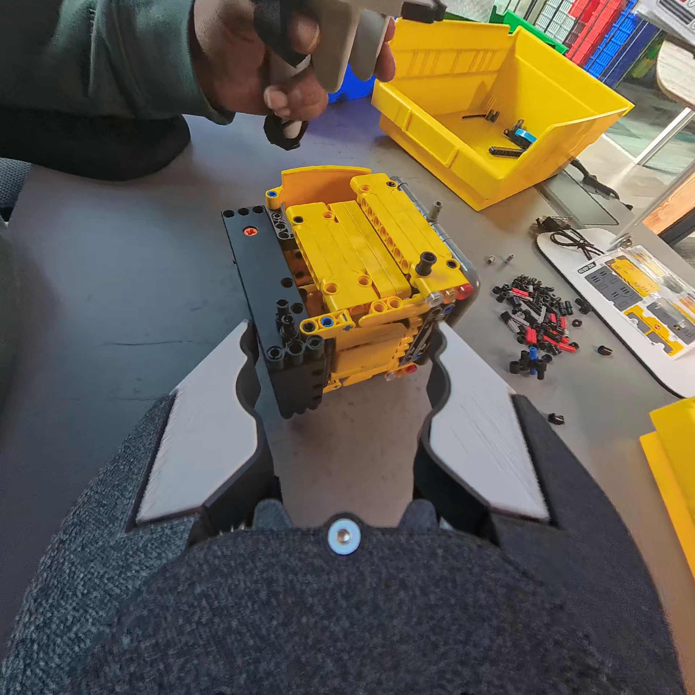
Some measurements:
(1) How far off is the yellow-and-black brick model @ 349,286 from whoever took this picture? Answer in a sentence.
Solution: Looking through the camera, the yellow-and-black brick model @ 349,286 is about 127 mm away.
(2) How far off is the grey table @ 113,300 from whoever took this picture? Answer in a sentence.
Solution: Looking through the camera, the grey table @ 113,300 is about 192 mm away.
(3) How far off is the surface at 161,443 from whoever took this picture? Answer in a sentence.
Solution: Looking through the camera, the surface at 161,443 is about 72 mm away.
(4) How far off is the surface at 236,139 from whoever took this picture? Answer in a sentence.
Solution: Looking through the camera, the surface at 236,139 is about 321 mm away.
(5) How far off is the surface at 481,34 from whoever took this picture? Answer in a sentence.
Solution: Looking through the camera, the surface at 481,34 is about 406 mm away.
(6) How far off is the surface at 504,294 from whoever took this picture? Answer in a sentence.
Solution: Looking through the camera, the surface at 504,294 is about 278 mm away.
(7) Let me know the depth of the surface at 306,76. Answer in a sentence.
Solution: The estimated depth of the surface at 306,76 from the camera is 204 mm.
